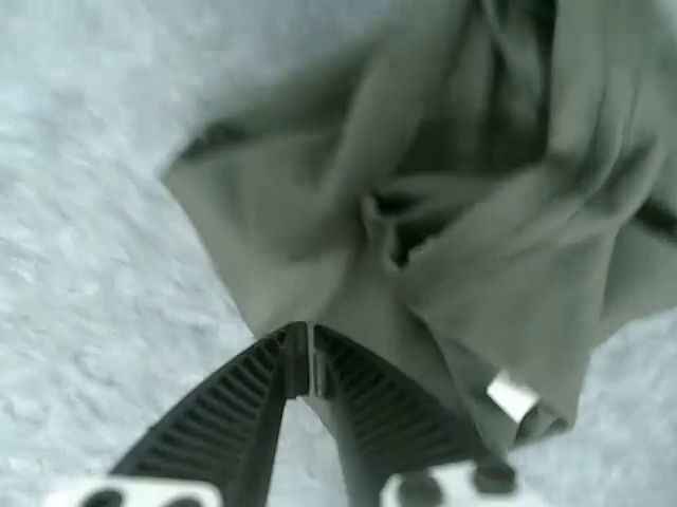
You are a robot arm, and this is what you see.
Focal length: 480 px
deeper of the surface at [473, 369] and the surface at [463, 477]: surface at [473, 369]
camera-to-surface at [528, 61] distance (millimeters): 145
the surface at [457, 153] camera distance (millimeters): 147
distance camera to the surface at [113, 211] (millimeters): 172
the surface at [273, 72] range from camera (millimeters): 156
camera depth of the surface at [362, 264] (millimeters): 147
